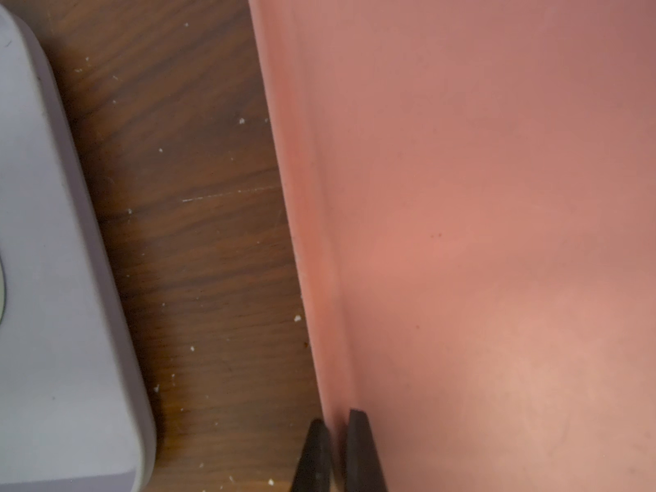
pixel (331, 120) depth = 0.09 metres
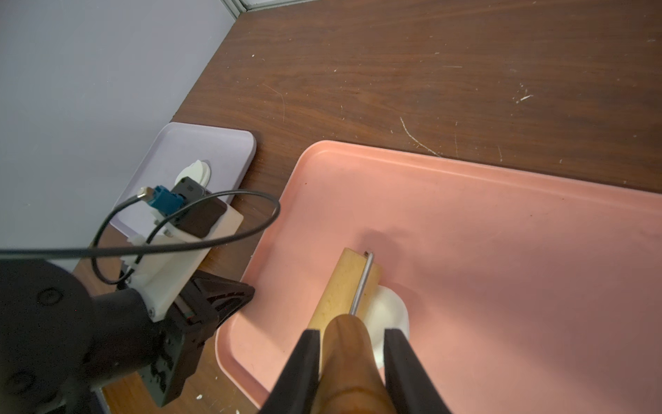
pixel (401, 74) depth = 0.33 metres
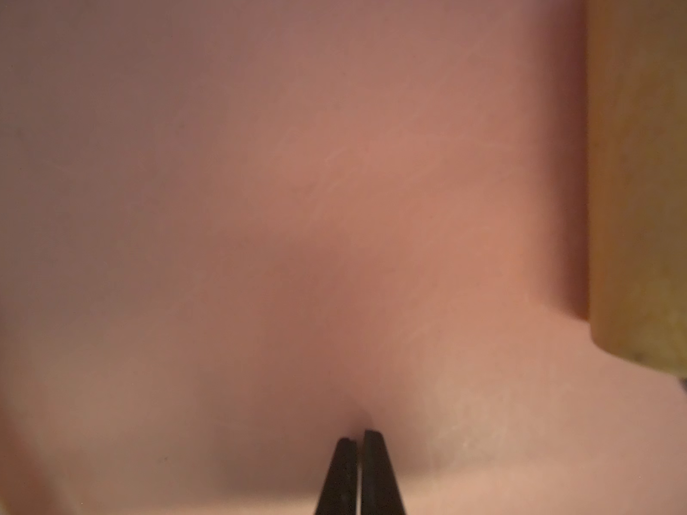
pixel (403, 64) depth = 0.08 metres
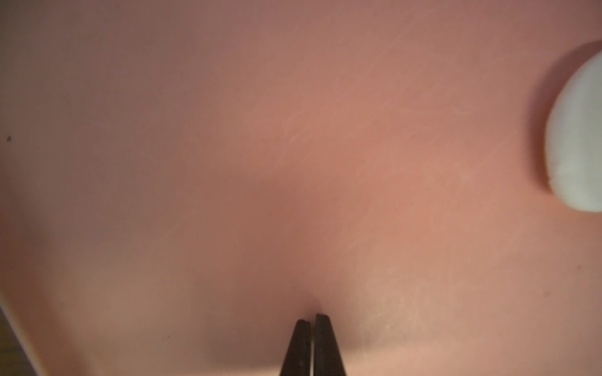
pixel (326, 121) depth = 0.09 metres
